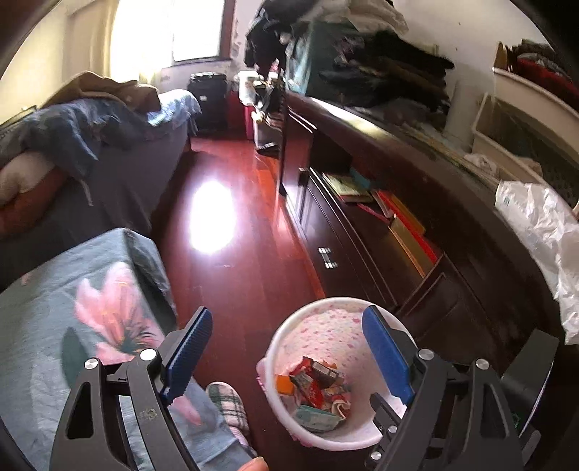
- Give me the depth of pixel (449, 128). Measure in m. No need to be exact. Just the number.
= 0.39
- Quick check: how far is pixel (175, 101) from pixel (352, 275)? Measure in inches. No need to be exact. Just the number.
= 54
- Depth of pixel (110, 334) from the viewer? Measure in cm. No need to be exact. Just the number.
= 16
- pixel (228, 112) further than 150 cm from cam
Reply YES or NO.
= YES
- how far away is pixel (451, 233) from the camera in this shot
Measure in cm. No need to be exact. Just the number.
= 25
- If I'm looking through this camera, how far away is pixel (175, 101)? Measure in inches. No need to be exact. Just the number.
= 40
